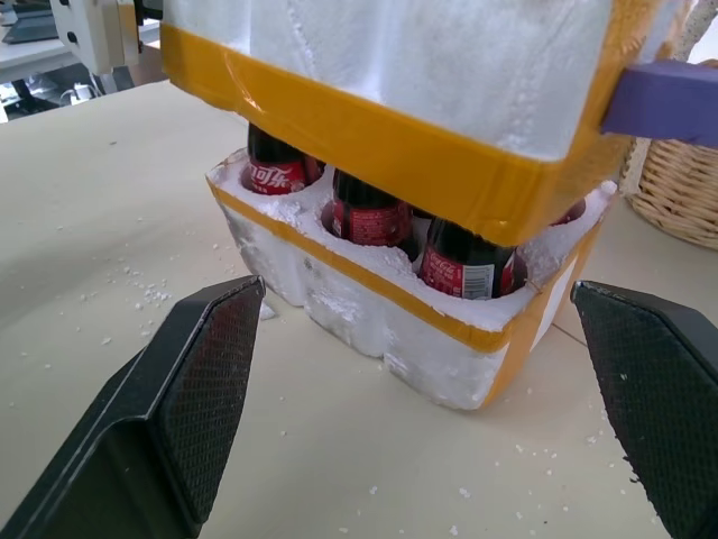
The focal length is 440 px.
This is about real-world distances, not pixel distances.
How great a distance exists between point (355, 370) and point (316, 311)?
50mm

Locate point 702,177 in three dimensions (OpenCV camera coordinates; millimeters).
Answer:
(286, -75, 357)

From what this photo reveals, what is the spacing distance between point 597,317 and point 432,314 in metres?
0.13

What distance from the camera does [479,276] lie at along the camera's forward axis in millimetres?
225

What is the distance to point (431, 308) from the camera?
22.1 cm

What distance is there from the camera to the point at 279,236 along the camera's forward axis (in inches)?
11.38

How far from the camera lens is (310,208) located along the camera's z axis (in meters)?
0.29

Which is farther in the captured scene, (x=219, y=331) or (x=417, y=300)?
(x=417, y=300)

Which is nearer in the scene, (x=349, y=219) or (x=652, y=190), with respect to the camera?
(x=349, y=219)

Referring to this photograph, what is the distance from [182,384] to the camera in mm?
62

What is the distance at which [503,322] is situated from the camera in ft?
0.69

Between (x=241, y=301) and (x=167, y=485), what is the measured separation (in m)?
0.04

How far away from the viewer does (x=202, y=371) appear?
0.07m

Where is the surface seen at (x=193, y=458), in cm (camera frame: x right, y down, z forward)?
(-2.4, 2.8, 6.5)

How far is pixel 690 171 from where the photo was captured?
14.12 inches

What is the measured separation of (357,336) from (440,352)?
76 mm

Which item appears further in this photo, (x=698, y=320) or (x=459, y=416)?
(x=459, y=416)
